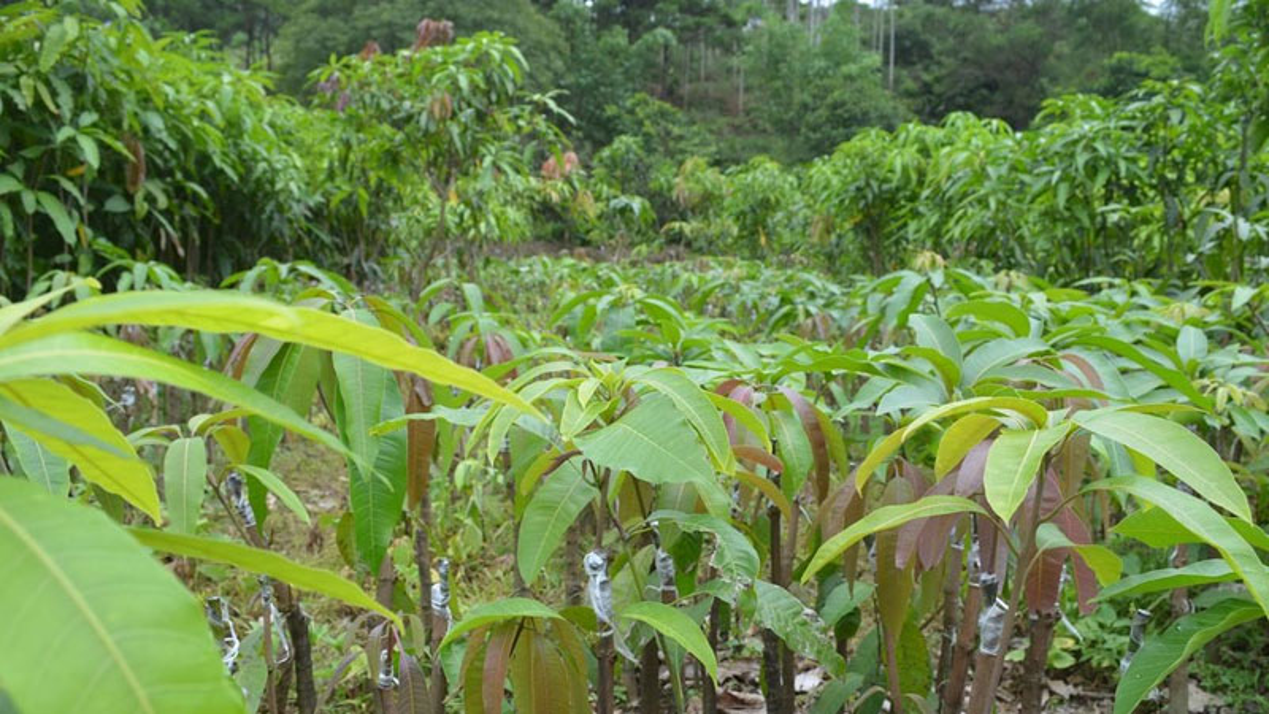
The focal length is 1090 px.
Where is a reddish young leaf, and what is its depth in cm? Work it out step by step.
Position in the image: (419, 443)
Edge pixels: (416, 506), (421, 380)
Span in the image = sqrt((421 - 416)**2 + (506 - 380)**2) = 126 px
True span ~ 11.2 cm
Distance = focal length * true span / span in the image = 1090 * 11.2 / 126 = 96.9 cm
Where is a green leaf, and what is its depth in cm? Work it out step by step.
Position in the image: (267, 324)
Edge pixels: (0, 338), (538, 414)
Span in the image = sqrt((538 - 0)**2 + (414 - 338)**2) = 543 px
True span ~ 24.2 cm
Distance = focal length * true span / span in the image = 1090 * 24.2 / 543 = 48.6 cm
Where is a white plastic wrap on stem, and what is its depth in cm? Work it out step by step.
Position in the image: (598, 589)
Edge pixels: (592, 551), (606, 635)
Span in the image = sqrt((606 - 592)**2 + (635 - 551)**2) = 85 px
True span ~ 6.2 cm
Distance = focal length * true span / span in the image = 1090 * 6.2 / 85 = 79.5 cm
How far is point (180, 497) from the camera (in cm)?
81.0
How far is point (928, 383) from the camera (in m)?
0.93
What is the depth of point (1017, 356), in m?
0.94
